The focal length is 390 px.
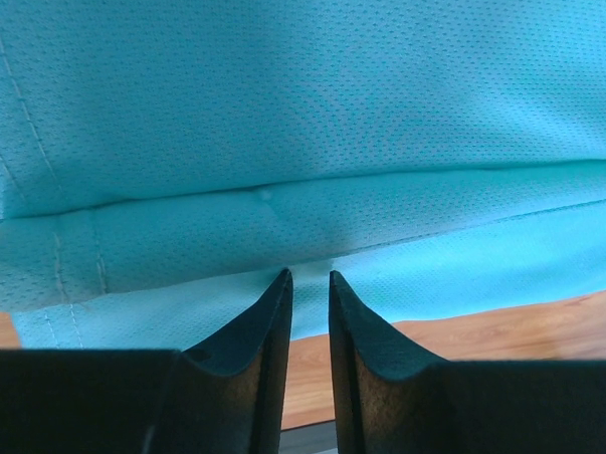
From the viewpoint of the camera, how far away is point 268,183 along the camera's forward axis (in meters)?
0.115

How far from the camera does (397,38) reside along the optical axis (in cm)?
9.4

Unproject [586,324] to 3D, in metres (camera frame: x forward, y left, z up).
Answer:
(0.349, -0.260, -0.090)

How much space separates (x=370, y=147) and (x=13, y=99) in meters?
0.086

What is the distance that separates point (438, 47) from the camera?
9.8 centimetres

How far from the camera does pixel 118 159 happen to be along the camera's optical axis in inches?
3.82

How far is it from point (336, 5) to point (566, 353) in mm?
486

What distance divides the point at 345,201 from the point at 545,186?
2.98 inches

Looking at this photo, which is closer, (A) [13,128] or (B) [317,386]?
(A) [13,128]

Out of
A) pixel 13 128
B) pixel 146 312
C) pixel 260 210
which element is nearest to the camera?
pixel 13 128

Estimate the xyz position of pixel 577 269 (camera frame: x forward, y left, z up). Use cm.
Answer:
(20.3, -14.6, -2.3)

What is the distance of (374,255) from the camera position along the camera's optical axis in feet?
0.496

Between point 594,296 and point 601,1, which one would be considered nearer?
point 601,1

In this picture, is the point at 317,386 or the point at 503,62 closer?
the point at 503,62

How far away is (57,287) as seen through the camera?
105 mm

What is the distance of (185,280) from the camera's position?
12.0cm

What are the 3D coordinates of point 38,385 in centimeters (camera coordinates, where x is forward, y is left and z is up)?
(3.2, 2.1, -1.3)

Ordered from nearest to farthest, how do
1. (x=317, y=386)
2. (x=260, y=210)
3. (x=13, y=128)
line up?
1. (x=13, y=128)
2. (x=260, y=210)
3. (x=317, y=386)

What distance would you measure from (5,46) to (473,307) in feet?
0.672

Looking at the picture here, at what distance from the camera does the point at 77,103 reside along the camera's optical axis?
8.7 centimetres

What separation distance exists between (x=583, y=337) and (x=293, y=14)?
17.64 inches

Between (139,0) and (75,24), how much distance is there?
1.3 centimetres

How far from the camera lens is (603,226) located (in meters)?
0.179
